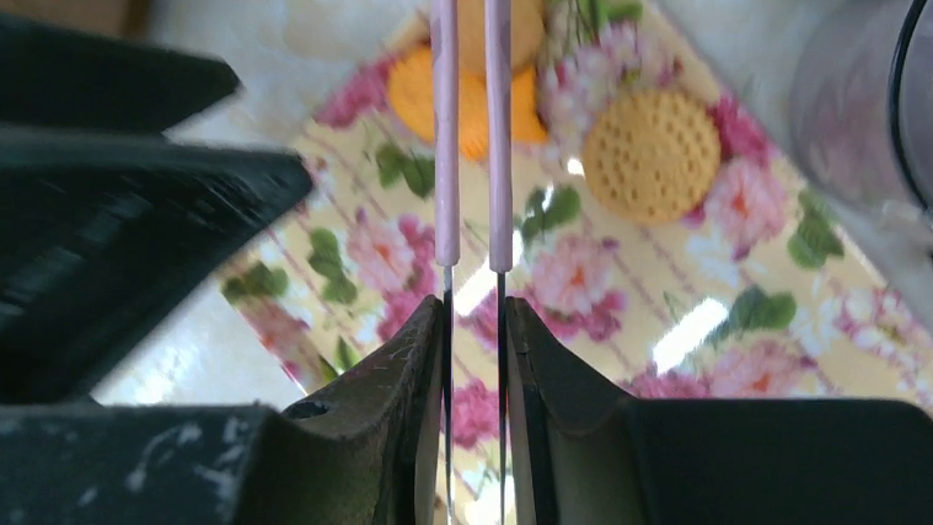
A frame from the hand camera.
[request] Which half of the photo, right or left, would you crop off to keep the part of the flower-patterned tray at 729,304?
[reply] left
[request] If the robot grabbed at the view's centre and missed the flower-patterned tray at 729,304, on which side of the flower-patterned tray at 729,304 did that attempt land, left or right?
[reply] left
